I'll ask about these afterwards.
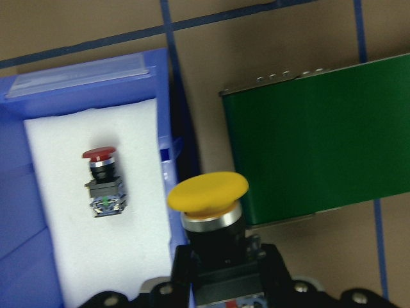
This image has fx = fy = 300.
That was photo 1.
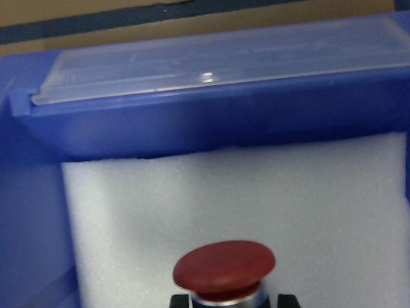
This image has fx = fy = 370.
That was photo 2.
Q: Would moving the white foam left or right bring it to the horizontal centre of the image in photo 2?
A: left
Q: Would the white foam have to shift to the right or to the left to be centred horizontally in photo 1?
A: right
